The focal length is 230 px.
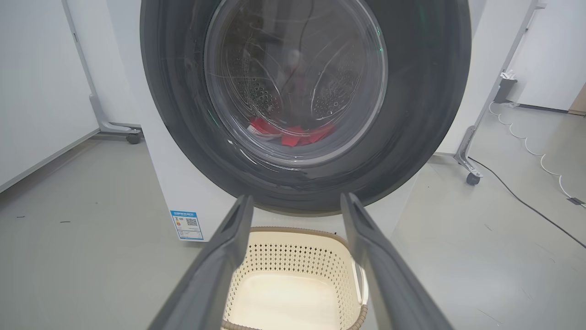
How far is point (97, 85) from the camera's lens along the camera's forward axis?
78.6cm

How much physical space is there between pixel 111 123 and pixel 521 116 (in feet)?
9.523

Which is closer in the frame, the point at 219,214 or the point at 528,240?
the point at 219,214

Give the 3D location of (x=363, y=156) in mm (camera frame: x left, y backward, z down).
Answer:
(-119, -383, -7)

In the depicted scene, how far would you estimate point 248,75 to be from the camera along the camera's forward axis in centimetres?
39.9

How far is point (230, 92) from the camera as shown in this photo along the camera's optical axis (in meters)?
0.394

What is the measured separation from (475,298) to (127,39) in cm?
88.0

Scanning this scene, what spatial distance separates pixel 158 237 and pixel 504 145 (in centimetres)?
183.7

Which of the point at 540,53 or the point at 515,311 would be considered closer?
the point at 515,311

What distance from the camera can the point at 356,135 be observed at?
39.6 centimetres

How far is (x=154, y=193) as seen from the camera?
28.63 inches

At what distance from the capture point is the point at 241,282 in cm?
49.2

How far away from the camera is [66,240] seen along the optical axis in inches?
21.69

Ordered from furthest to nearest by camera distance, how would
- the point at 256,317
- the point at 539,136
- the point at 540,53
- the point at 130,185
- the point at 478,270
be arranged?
the point at 540,53 > the point at 539,136 > the point at 130,185 > the point at 478,270 > the point at 256,317

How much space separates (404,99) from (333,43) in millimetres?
145

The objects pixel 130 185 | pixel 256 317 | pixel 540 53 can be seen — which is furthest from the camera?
pixel 540 53

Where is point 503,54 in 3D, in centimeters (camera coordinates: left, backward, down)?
(-80.4, -81.9, -40.6)

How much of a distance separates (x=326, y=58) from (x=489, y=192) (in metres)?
0.959

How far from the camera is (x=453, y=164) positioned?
1073 mm

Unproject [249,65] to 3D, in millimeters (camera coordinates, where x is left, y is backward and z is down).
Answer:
(76, -390, -165)

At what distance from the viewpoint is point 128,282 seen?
0.485 metres

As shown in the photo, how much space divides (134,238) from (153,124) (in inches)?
14.38
